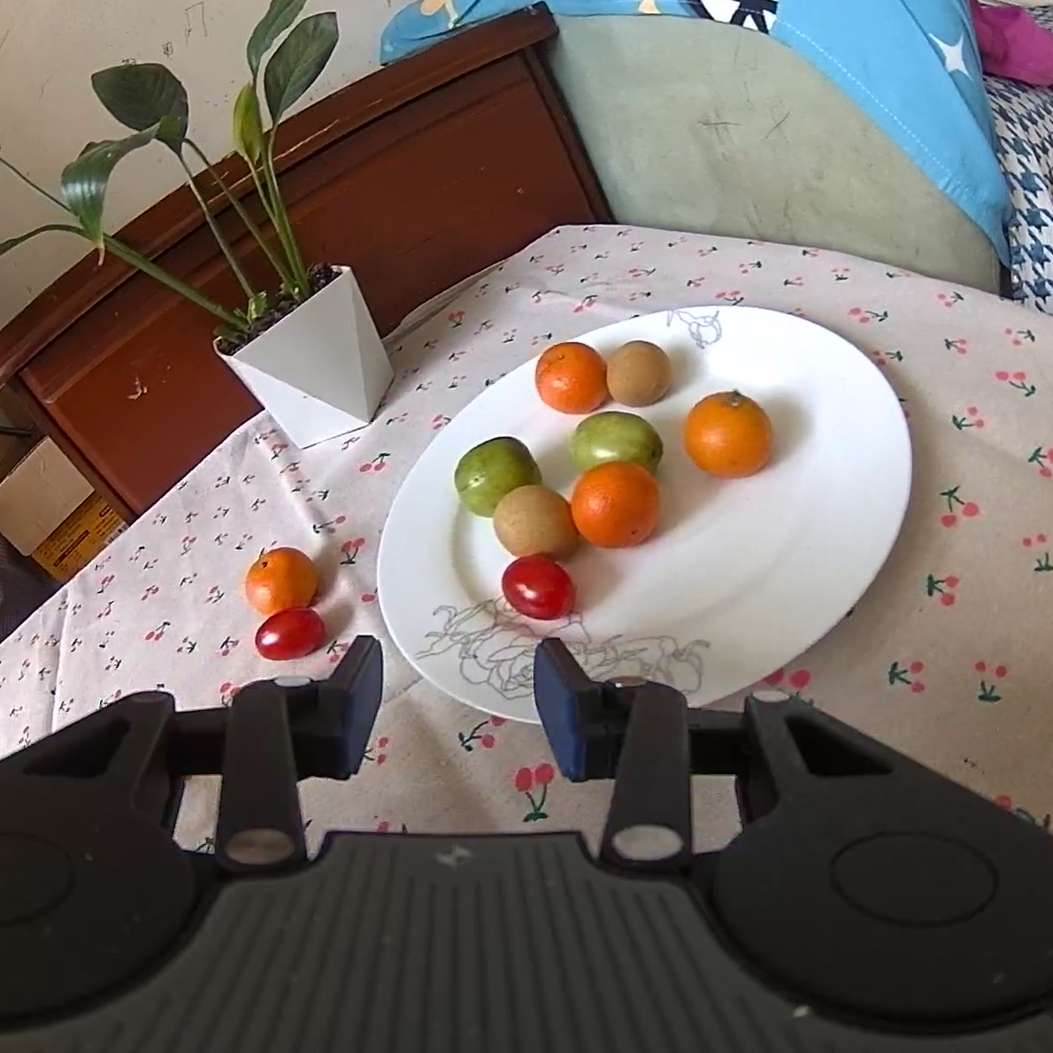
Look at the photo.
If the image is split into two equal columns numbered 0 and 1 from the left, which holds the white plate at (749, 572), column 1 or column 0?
Column 1
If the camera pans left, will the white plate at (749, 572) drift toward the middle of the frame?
No
